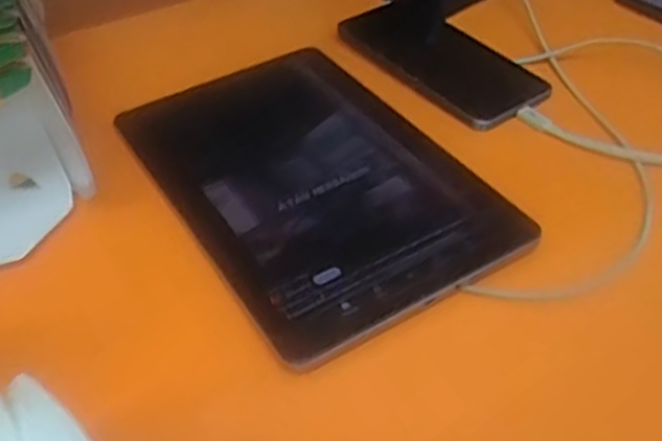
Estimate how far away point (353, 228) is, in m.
0.492
